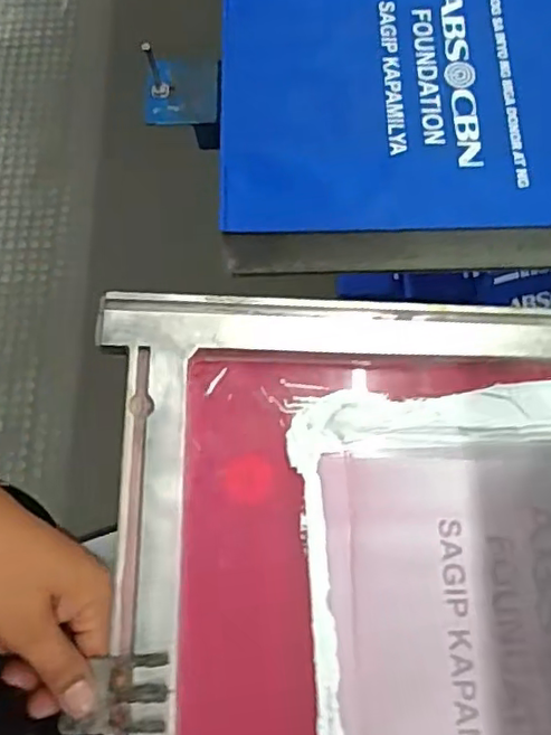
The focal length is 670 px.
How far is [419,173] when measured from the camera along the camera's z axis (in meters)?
0.607

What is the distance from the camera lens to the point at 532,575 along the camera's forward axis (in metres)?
0.463

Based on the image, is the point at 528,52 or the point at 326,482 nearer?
the point at 326,482

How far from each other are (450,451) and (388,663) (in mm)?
143

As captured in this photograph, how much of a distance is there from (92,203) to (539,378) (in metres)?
1.277

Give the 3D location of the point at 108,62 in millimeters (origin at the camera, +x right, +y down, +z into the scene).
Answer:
(-437, -809, 1684)

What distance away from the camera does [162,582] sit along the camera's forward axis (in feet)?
1.362

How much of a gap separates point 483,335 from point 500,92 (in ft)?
0.964

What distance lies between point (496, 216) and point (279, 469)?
311 mm

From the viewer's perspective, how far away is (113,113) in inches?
64.52

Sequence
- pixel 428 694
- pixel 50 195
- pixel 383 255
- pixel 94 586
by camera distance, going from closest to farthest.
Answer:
pixel 94 586, pixel 428 694, pixel 383 255, pixel 50 195

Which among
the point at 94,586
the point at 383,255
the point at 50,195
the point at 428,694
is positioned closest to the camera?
the point at 94,586

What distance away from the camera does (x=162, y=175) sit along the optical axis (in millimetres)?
1611

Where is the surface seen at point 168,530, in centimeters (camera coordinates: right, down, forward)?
(-6.6, 9.7, 42.3)

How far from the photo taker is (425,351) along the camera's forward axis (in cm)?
47.6

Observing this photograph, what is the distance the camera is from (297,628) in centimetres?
44.5

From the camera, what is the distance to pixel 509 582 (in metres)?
0.462

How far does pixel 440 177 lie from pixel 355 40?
0.600ft

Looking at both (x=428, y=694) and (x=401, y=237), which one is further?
(x=401, y=237)

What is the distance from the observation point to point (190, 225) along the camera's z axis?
156.0cm

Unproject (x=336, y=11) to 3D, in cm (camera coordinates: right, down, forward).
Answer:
(6.5, -37.7, 66.7)

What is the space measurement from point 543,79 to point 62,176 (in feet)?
4.053

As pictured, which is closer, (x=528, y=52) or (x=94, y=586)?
(x=94, y=586)
